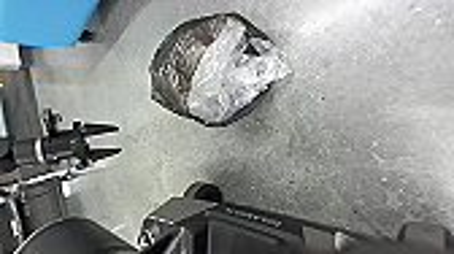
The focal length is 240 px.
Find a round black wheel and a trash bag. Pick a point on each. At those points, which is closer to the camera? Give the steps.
Round black wheel: pixel (206, 190), depth: about 77.7 cm
Trash bag: pixel (217, 63), depth: about 56.9 cm
Compare the depths: 56.9 < 77.7
Answer: trash bag
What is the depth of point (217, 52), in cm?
55.2
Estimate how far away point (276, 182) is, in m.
0.678
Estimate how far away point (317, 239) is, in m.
0.430
